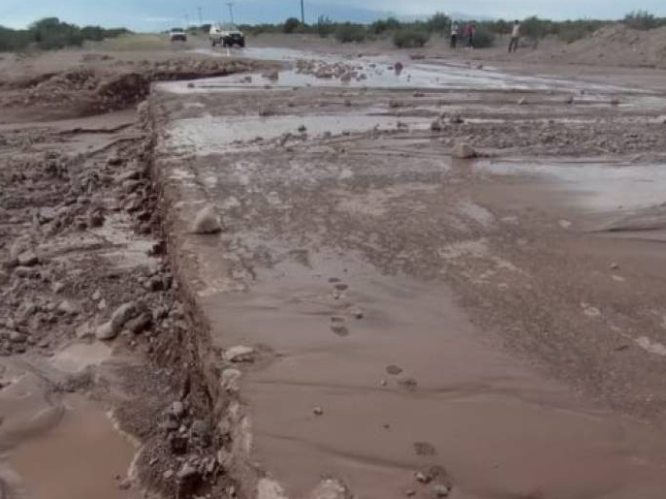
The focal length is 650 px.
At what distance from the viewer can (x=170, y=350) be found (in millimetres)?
3512

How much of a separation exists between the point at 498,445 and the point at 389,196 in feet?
11.1

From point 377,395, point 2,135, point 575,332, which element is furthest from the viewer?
point 2,135

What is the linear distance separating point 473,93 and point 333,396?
35.2 ft

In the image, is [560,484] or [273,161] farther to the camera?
[273,161]

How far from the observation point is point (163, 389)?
10.6 feet

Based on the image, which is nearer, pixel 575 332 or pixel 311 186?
pixel 575 332

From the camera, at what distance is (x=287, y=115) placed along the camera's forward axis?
31.6 feet

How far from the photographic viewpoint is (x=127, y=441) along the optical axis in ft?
9.45

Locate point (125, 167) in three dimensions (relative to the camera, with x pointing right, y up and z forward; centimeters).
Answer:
(-256, 102, 816)

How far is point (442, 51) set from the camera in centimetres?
2983

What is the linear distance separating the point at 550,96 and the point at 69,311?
10164mm

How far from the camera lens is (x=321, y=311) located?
330 centimetres

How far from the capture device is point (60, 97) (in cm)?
1332

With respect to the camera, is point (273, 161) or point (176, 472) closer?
point (176, 472)

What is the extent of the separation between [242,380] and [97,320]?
172 cm

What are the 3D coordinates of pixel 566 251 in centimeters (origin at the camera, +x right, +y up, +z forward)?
(151, -1, 415)

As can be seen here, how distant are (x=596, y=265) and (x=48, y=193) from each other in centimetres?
551

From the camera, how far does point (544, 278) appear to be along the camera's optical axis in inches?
146

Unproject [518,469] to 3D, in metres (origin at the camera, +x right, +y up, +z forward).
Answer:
(0.62, -0.73, 2.13)

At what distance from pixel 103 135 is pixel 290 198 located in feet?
20.9

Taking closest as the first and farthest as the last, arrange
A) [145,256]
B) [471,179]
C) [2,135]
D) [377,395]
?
[377,395], [145,256], [471,179], [2,135]

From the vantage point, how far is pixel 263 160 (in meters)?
6.62
